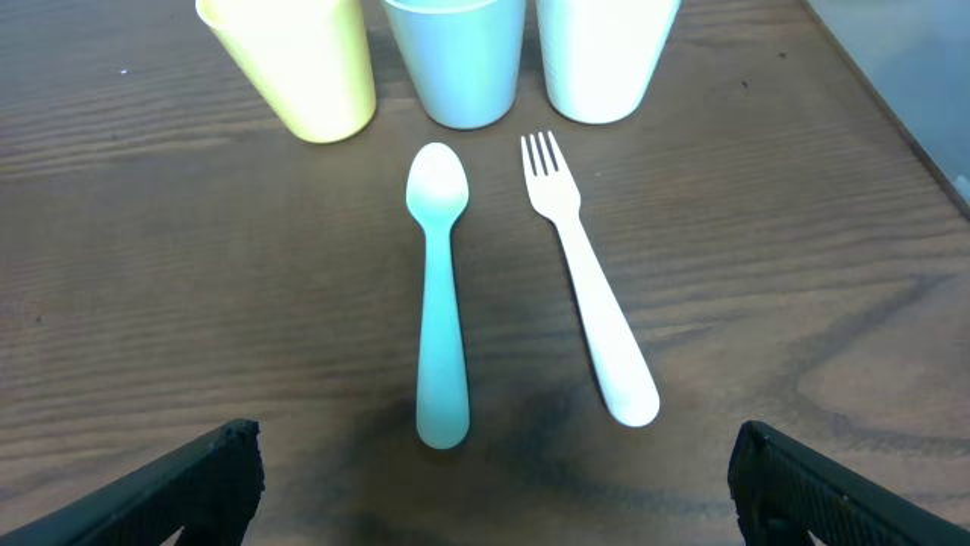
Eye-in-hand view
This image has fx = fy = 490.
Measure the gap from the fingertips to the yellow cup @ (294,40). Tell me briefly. The yellow cup @ (294,40) is located 214 millimetres from the end effector's fingertips.
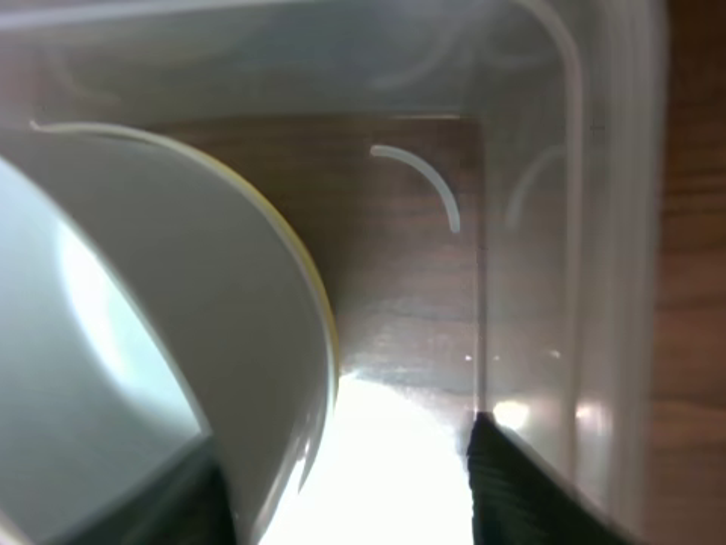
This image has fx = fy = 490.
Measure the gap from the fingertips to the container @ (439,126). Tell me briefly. The container @ (439,126) is located 102 millimetres from the end effector's fingertips.
